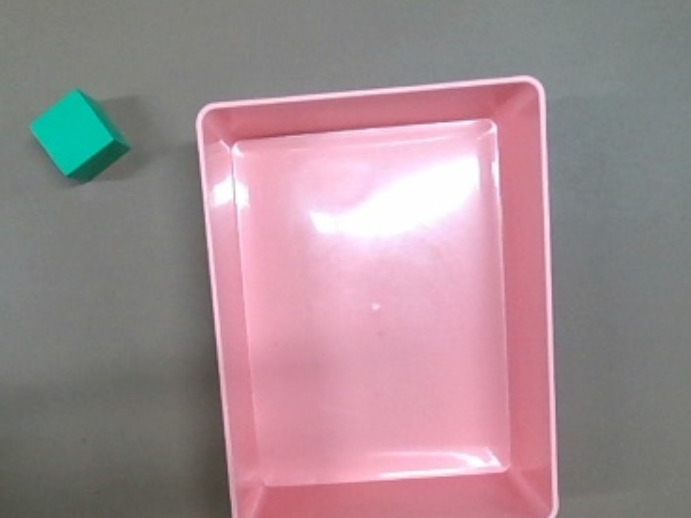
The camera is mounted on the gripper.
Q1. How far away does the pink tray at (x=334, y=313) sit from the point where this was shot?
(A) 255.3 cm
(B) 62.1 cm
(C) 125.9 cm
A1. (B) 62.1 cm

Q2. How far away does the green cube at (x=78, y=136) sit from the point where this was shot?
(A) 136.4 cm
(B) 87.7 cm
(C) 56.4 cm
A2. (C) 56.4 cm

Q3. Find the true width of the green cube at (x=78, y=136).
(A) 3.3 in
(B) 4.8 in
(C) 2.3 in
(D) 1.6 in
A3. (C) 2.3 in

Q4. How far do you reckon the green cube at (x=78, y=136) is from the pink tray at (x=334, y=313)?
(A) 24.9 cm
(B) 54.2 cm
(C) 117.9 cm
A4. (A) 24.9 cm

